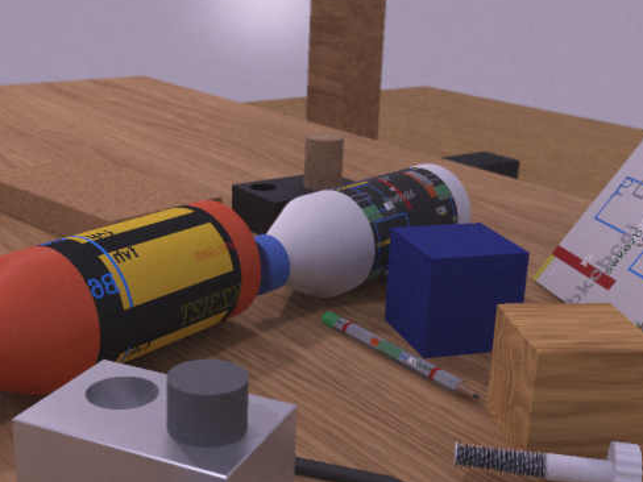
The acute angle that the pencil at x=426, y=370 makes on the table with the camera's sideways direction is 52°.
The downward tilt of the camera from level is 18°.
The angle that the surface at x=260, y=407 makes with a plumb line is 90°.
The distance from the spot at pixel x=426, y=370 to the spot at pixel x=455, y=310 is 0.04 meters.
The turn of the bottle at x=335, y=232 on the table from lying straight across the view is 50°.
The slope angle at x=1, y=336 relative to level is 70°.
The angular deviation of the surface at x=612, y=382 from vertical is 0°.
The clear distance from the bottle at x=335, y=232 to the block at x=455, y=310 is 0.02 meters.
